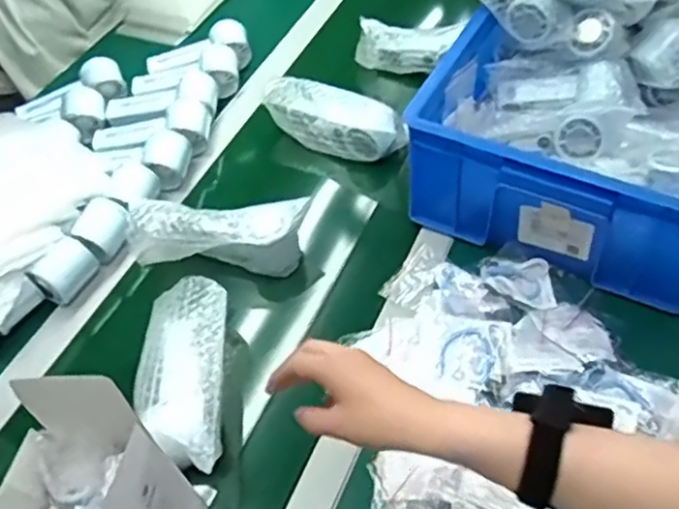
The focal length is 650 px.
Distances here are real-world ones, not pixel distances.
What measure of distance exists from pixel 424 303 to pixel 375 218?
242 mm

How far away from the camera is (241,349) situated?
2.503ft

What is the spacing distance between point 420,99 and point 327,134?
0.556 ft

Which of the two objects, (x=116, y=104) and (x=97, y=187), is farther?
(x=116, y=104)

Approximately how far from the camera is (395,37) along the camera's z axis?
94.0 centimetres

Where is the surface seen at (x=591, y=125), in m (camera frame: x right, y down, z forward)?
(0.281, -0.144, 0.710)

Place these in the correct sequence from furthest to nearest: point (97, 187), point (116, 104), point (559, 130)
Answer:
point (116, 104) > point (97, 187) > point (559, 130)

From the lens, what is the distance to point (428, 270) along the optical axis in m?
0.735

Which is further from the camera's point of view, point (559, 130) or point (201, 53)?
point (201, 53)

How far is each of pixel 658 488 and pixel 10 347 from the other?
2.169ft

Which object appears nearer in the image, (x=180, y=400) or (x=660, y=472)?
(x=660, y=472)

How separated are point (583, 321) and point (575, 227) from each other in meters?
0.100

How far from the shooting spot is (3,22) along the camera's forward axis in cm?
100.5

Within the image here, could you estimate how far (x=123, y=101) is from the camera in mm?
941

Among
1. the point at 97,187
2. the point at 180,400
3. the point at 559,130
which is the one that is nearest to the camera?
the point at 180,400

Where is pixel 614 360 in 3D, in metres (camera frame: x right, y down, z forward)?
(0.277, 0.107, 0.640)

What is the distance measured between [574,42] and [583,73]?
39mm

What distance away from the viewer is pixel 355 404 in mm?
435

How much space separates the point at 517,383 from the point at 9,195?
603 millimetres

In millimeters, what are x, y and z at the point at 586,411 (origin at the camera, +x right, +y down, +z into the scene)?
(169, 108, 437)

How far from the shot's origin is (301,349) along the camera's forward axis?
470mm

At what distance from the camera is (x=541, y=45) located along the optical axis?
2.531 feet

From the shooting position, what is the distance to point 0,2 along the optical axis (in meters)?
0.991
